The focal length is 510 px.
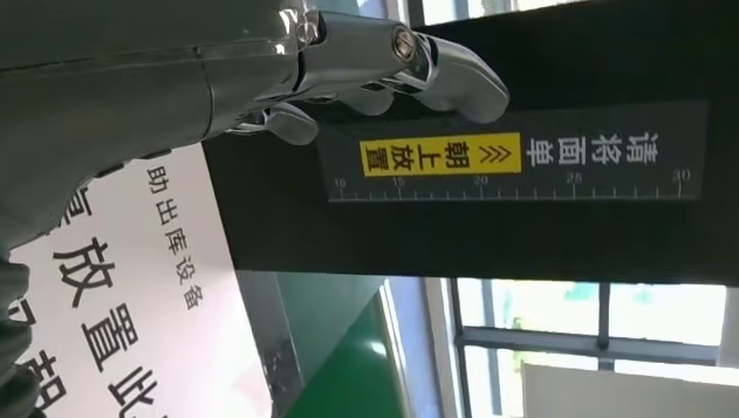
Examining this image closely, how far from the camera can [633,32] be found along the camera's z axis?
21.8 centimetres

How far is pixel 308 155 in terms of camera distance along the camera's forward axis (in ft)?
0.98

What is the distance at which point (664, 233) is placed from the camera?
0.24m

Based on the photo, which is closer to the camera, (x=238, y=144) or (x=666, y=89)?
(x=666, y=89)

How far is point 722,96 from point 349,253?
0.20 m

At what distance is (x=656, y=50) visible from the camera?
217 millimetres

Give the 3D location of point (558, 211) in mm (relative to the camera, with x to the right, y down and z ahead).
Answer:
(96, 1, 256)

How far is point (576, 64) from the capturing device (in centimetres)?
23.0

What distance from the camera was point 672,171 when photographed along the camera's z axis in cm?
22.9

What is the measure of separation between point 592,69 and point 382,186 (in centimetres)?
12.2

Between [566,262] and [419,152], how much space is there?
9.7cm

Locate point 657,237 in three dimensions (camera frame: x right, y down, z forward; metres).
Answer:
(0.139, 0.014, 0.242)

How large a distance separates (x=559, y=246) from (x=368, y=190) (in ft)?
0.36

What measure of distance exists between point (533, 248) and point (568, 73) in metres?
0.09

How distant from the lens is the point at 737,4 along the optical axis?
20.1 centimetres

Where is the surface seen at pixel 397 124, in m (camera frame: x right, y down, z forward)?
(0.015, -0.045, 0.272)

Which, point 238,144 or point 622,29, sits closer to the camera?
point 622,29

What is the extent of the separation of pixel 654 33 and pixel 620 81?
0.074 ft

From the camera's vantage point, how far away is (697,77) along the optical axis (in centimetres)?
21.4

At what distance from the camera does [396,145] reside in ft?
0.91
